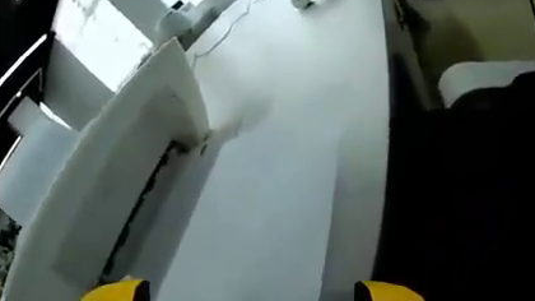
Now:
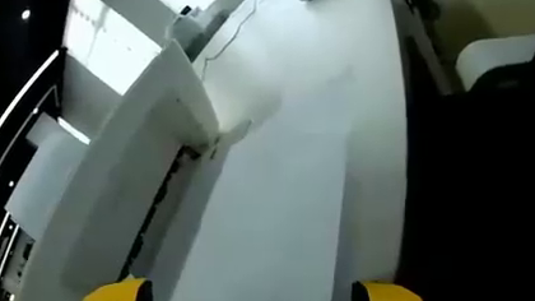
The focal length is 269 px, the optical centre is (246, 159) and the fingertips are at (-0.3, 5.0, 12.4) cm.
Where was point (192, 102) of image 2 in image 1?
[187, 99]
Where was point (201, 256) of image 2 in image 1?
[195, 245]
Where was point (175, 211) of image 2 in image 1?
[163, 202]
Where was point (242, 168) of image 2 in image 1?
[235, 168]
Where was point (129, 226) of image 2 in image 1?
[117, 216]
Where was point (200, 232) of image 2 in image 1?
[191, 225]
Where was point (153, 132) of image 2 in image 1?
[147, 126]
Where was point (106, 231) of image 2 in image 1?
[96, 220]
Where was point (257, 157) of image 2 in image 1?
[250, 157]
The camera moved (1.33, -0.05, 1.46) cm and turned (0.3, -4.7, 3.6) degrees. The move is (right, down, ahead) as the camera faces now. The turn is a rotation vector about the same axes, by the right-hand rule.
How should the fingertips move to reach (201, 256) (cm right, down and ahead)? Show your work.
Same point in image 1: (195, 245)
Lens distortion: small
Corrected for the turn = (195, 245) rotated by (-0.3, 4.7, -3.6) degrees = (223, 248)
Parallax in x = 223 - 201 = 22 px
Pixels from centre = 223 - 246 = -23 px
Depth = (focal length * move right - pixels from centre * move ahead) / parallax = (269 * 1.33 - (-23) * 1.46) / 22 = (357.77 - (-33.58)) / 22 = 391.35 / 22 = 17.8 cm
Right of the camera ≈ -3.1 cm
Down from the camera ≈ 6.8 cm
Offset = (right, down, depth) - fingertips = (-3.1, 6.8, 17.8) - (-0.3, 5.0, 12.4) = (-2.8, 1.8, 5.4) cm
Is that point where the fingertips would close? no
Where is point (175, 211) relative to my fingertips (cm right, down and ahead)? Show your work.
Same point in image 1: (163, 202)
Lens distortion: small
Corrected for the turn = (163, 202) rotated by (-0.3, 4.7, -3.6) degrees = (189, 207)
Parallax in x = 189 - 175 = 14 px
Pixels from centre = 189 - 246 = -57 px
Depth = (focal length * move right - pixels from centre * move ahead) / parallax = (269 * 1.33 - (-57) * 1.46) / 14 = (357.77 - (-83.22)) / 14 = 440.99 / 14 = 31.5 cm
Right of the camera ≈ -8.6 cm
Down from the camera ≈ 6.2 cm
Offset = (right, down, depth) - fingertips = (-8.6, 6.2, 31.5) - (-0.3, 5.0, 12.4) = (-8.3, 1.2, 19.1) cm
Is that point where the fingertips would close? no
